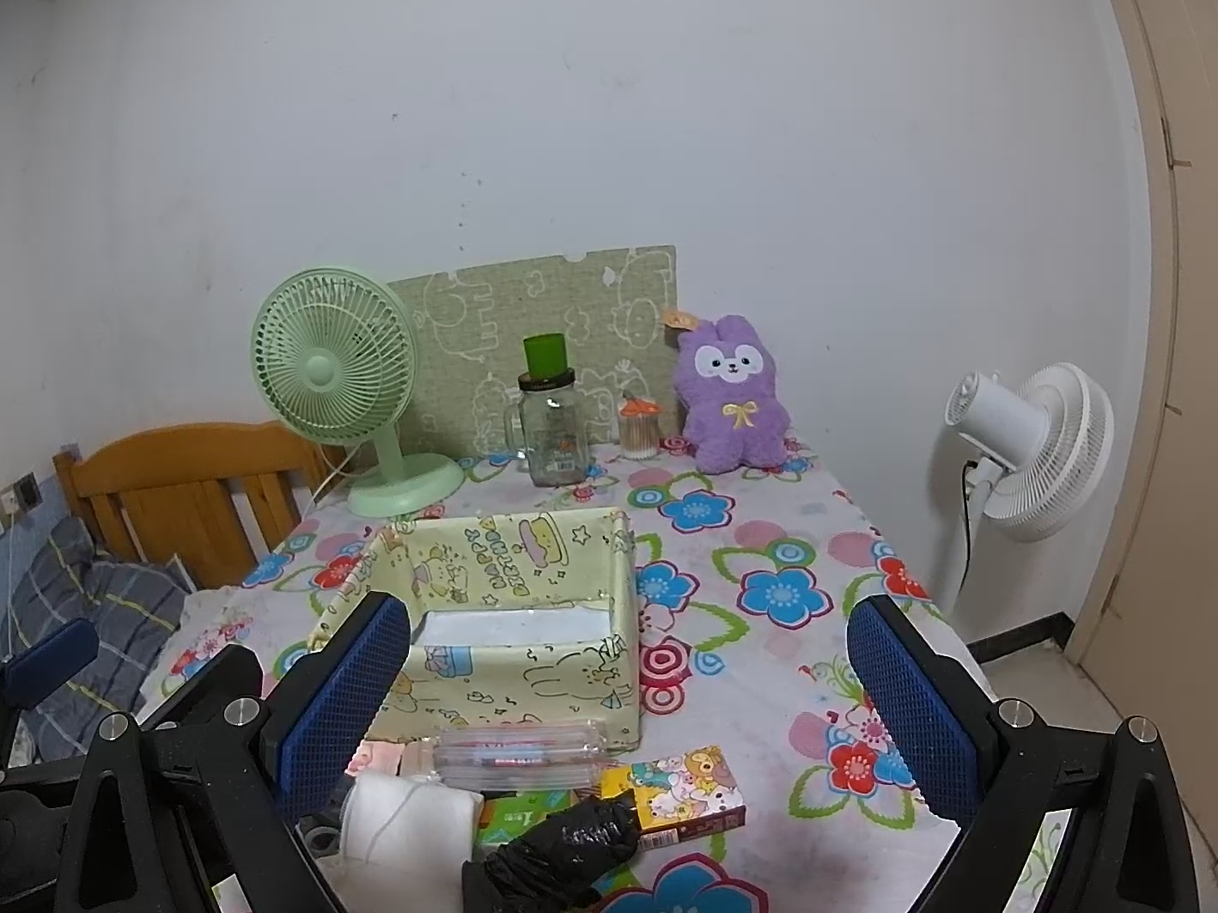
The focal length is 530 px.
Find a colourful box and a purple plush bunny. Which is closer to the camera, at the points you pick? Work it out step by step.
Colourful box: pixel (685, 795), depth ~ 23.5 cm
Purple plush bunny: pixel (724, 376), depth ~ 66.1 cm
Depths: 23.5 < 66.1
Closer to the camera: colourful box
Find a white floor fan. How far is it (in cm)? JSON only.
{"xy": [1044, 438], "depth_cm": 59.7}
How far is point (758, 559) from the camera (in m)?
0.47
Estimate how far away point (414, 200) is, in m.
0.66
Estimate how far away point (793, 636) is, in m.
0.37
